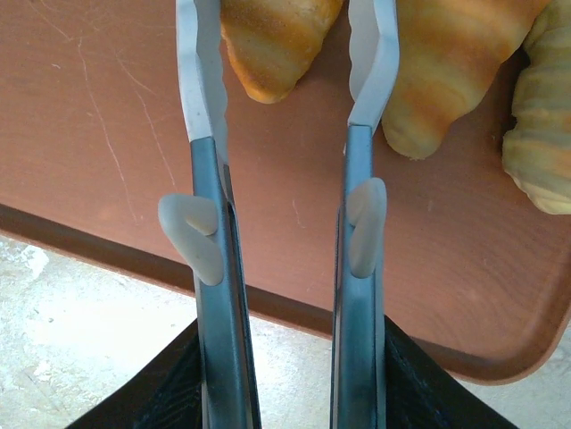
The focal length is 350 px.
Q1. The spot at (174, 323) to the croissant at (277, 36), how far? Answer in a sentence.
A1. The 3D distance between the spot at (174, 323) and the croissant at (277, 36) comes to 5.9 inches.

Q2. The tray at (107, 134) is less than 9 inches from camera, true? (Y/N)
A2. Y.

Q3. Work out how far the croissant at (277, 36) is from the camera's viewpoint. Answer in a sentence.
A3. The distance from the camera to the croissant at (277, 36) is 5.5 inches.

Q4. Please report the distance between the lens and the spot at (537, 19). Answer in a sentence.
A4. The spot at (537, 19) appears at a camera distance of 5.9 inches.

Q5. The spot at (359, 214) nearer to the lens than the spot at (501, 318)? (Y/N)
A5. Y.

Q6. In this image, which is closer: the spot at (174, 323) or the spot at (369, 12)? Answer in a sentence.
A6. From the camera's viewpoint, the closer of the spot at (174, 323) and the spot at (369, 12) is the spot at (369, 12).

